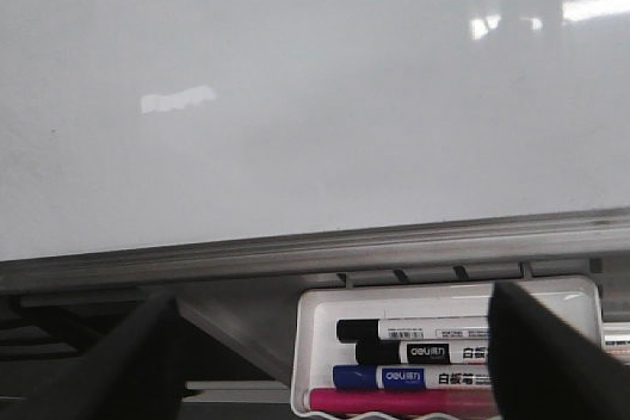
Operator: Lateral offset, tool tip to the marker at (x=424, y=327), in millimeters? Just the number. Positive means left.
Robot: -66
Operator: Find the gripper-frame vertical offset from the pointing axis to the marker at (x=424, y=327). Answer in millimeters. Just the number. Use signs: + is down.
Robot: 168
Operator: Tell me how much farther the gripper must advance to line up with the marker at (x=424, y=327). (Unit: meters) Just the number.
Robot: 0.24
